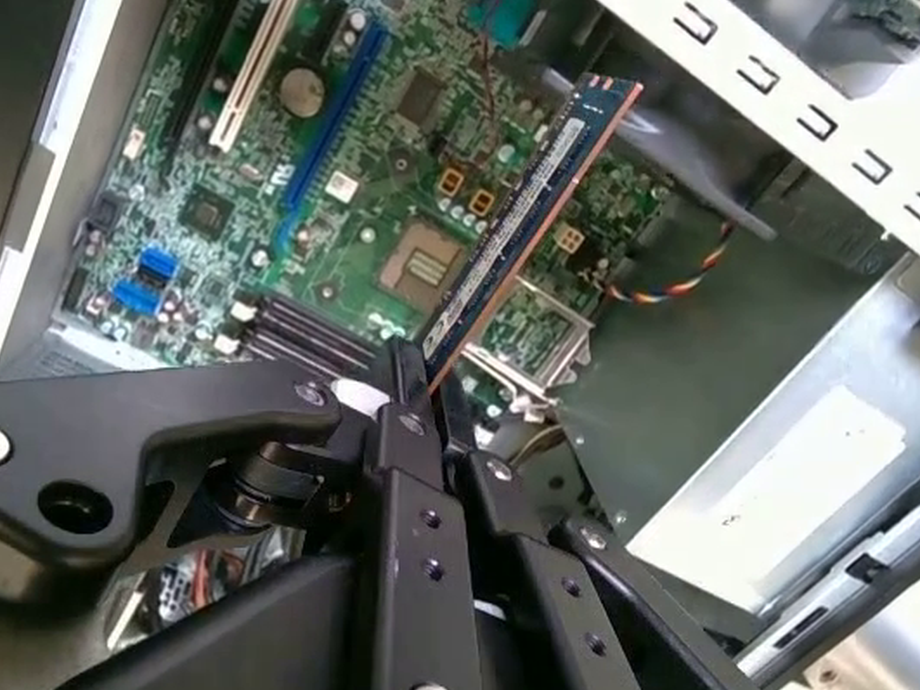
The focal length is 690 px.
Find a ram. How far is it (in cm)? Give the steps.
Position in the image: (525, 229)
Endpoints: (425, 357), (615, 78)
Span in the image = √((615 − 425)² + (357 − 78)²) = 338 px
True span ≈ 6.5 cm
Distance = focal length × true span ÷ span in the image = 690 × 6.5 ÷ 338 = 13.3 cm
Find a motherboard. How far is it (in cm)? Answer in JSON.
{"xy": [350, 151], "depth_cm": 33.1}
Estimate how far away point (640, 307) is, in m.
0.335
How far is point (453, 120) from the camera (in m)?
0.326
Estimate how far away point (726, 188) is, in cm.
20.5
